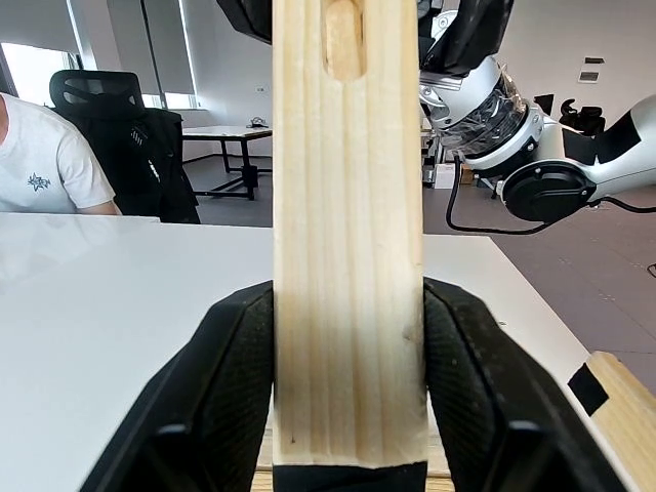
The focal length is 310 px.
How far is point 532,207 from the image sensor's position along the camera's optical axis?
0.960 feet

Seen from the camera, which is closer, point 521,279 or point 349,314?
point 349,314

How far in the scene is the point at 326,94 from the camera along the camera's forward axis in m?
0.085

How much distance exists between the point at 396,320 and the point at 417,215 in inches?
1.11

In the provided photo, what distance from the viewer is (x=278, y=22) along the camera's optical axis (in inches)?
3.45

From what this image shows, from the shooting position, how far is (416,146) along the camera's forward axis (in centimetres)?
8.4

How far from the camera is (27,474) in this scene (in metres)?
0.229

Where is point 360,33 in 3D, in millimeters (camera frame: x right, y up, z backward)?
(6, 64, -86)

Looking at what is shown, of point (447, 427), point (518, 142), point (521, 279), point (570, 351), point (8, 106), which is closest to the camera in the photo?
point (447, 427)

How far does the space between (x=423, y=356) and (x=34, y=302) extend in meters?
0.561

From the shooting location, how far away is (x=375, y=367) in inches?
3.23

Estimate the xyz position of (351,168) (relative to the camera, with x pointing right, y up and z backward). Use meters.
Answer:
(0.004, 0.026, -0.083)

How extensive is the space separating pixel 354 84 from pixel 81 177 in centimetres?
104.9

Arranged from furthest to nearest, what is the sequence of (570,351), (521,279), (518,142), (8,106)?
(8,106) → (521,279) → (570,351) → (518,142)

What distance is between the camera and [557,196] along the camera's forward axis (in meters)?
0.277

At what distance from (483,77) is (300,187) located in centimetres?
22.3

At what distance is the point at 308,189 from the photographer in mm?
84

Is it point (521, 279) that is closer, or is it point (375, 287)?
point (375, 287)

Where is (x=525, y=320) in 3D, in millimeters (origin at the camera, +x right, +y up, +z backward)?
(245, -70, -408)

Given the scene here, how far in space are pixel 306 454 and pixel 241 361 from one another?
35 millimetres

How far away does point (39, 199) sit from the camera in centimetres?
82.5

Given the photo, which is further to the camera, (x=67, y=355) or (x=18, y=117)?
(x=18, y=117)

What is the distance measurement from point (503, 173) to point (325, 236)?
264 mm
